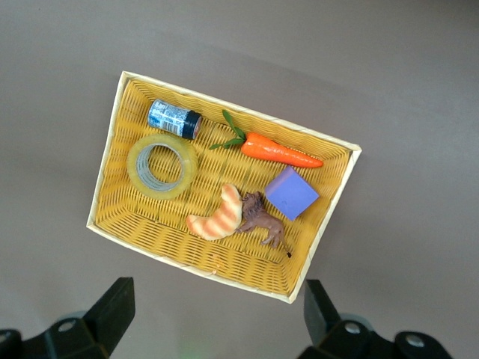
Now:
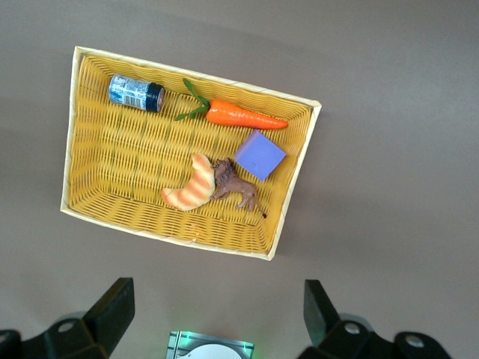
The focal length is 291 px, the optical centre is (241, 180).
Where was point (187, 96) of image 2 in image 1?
[224, 125]
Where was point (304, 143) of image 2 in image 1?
[340, 186]
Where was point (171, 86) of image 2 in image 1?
[209, 115]
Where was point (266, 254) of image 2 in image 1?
[287, 296]
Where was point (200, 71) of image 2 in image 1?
[240, 104]
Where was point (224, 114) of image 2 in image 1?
[260, 148]
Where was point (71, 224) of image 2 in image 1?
[94, 239]
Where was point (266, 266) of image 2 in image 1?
[286, 308]
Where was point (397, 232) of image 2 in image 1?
[429, 287]
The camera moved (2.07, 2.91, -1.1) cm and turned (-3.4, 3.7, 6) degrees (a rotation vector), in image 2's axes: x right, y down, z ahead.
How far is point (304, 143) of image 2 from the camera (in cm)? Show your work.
In image 1: (340, 186)
Lens distortion: small
Without the rotation = (340, 186) rotated by (3.4, -3.7, -6) degrees = (319, 160)
Parallax in y = 160 - 143 = 17 px
Pixels from centre = 160 - 180 = -20 px
Depth = (focal length * move down - pixels from centre * move ahead) / parallax = (291 * 2.91 - (-20) * (-1.1)) / 17 = (846.81 - 22) / 17 = 824.81 / 17 = 48.5 cm
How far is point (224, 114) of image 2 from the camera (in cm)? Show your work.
In image 1: (260, 148)
Lens distortion: small
Without the rotation = (260, 148) rotated by (3.4, -3.7, -6) degrees = (237, 130)
Parallax in y = 130 - 114 = 16 px
Pixels from centre = 130 - 180 = -50 px
Depth = (focal length * move down - pixels from centre * move ahead) / parallax = (291 * 2.91 - (-50) * (-1.1)) / 16 = (846.81 - 55) / 16 = 791.81 / 16 = 49.5 cm
